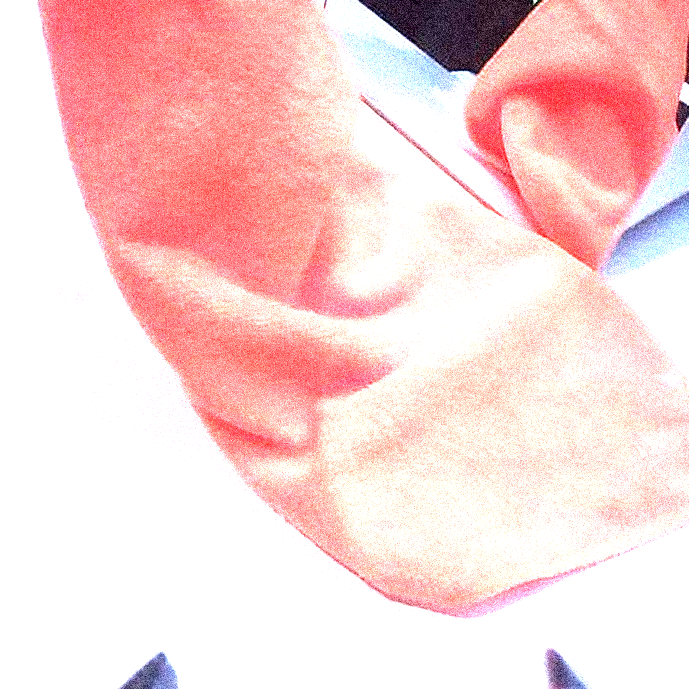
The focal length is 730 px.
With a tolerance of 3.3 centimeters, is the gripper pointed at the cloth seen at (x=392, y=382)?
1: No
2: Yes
1
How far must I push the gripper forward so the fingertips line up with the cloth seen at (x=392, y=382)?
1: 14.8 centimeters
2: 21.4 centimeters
1
